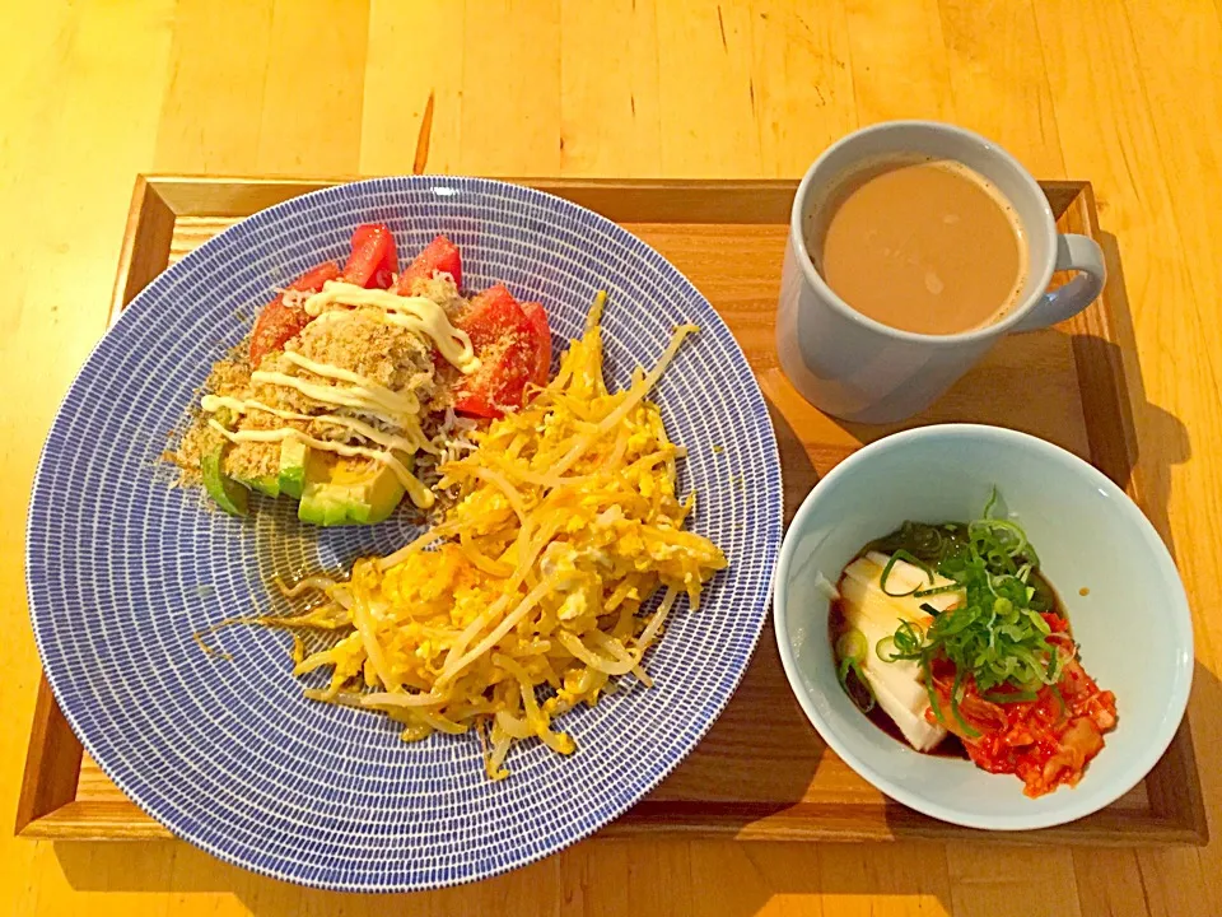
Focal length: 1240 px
- Exceeds 4 cm in width: the gray ceramic mug at (909, 358)?
- yes
- Determine whether the chopped green onion at (982, 615) is narrower than 3 cm.
- no
- Planning a pinch grasp on the blue and white striped plate at (220, 563): how wide is it? Use centimetres.
- about 26.1 cm
- Tell me the width of the small ceramic bowl at (1071, 558) in the real world. Use centimetres.
- about 13.0 cm
- I need the length of the scrambled egg at (525, 569). Use centimetres.
- about 16.7 cm
